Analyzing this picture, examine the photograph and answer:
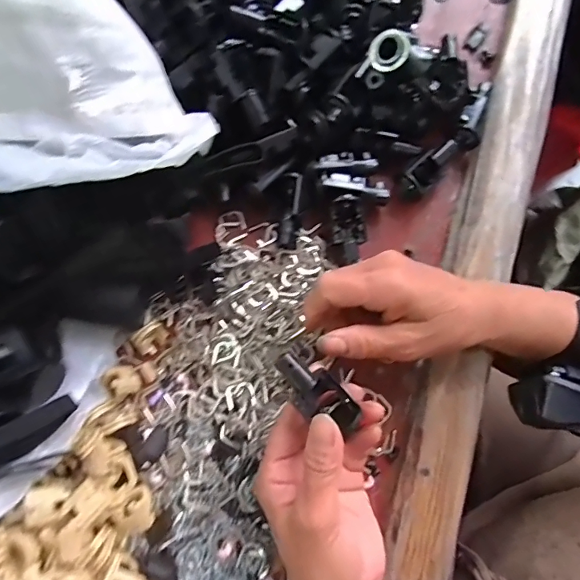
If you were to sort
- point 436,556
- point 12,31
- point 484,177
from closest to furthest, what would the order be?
point 12,31, point 436,556, point 484,177

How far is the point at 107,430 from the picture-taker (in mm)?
280

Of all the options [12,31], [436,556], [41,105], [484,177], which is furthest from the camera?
[484,177]

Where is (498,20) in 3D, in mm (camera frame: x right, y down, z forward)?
(177, -229, 381)

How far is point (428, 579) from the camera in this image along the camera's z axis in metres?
0.28

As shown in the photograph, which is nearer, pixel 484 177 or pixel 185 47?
pixel 185 47

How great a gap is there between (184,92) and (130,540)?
0.28 m

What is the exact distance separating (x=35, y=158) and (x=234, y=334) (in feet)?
0.52

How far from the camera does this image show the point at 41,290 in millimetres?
281

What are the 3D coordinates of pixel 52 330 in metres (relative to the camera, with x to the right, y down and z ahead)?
(-0.154, 0.026, 0.290)

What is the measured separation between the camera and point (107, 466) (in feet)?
0.89

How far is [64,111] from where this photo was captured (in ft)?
0.74

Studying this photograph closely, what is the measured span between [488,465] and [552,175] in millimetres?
1032

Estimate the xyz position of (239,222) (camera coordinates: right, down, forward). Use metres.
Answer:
(-0.038, -0.051, 0.340)

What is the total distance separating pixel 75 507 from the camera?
0.24m

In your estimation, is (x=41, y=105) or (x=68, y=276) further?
(x=68, y=276)

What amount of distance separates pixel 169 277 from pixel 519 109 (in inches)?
11.75

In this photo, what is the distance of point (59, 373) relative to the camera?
29.2cm

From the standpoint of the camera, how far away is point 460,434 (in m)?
0.30

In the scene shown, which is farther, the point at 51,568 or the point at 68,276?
the point at 68,276

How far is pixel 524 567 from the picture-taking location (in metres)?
0.31

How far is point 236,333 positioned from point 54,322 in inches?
4.64

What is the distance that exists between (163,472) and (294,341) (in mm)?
121
